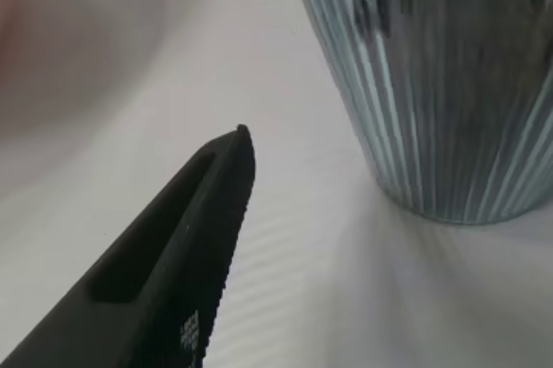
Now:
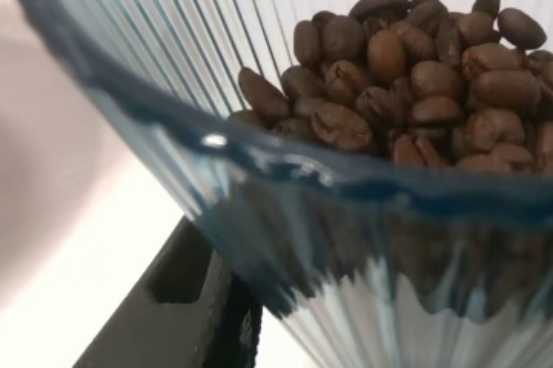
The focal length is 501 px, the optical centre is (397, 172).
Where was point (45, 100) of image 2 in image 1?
out of view
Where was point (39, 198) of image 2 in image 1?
[120, 52]
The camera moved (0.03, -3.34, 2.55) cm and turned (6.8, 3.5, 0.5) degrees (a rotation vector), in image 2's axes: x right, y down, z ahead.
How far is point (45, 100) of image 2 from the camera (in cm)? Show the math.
In image 1: out of view, so can't triangulate
Estimated depth ≈ 19.9 cm
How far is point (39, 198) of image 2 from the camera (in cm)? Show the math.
In image 1: (120, 52)
Lens distortion: small
Corrected for the turn = (120, 52) rotated by (-6.8, -3.5, -0.5) degrees = (84, 113)
Parallax in y = 113 - 198 = -85 px
Pixels from centre = 113 - 172 = -59 px
Depth = (focal length · move down - pixels from centre · move ahead) / parallax = (501 · (-3.34) - (-59) · 2.55) / (-85) = (-1673.34 - (-150.45)) / (-85) = -1522.89 / (-85) = 17.9 cm
